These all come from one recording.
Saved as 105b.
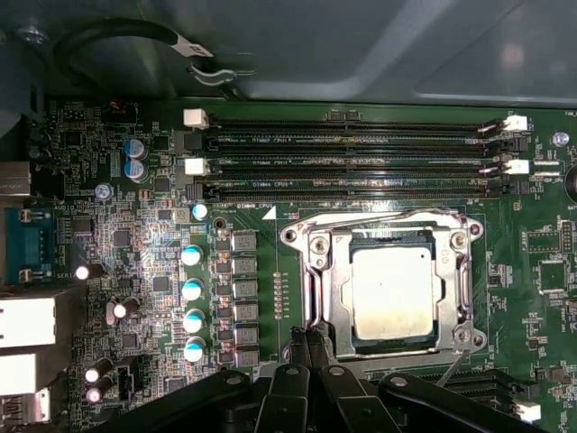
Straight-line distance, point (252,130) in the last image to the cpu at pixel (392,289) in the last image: 9.9 cm.
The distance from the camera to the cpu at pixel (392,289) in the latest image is 16.9 cm.
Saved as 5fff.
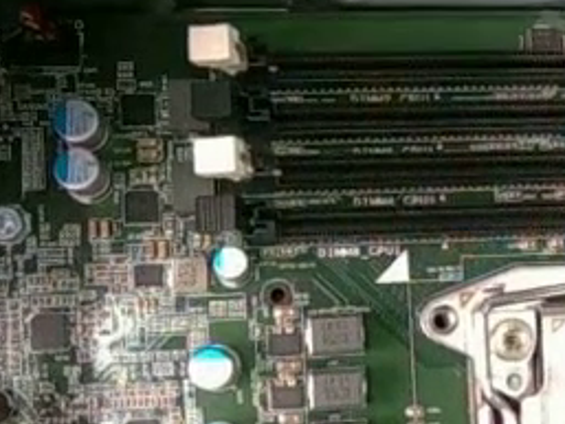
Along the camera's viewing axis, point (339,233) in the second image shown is 17.6 cm out.
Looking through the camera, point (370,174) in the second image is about 17.8 cm away.
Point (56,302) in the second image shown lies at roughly 17.8 cm from the camera.
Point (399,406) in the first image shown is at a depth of 10.3 cm.
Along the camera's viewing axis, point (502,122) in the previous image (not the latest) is 17.0 cm out.
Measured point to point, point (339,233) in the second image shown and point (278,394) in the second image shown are 3.4 cm apart.
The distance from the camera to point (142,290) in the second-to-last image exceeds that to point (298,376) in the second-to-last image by 5.4 cm.
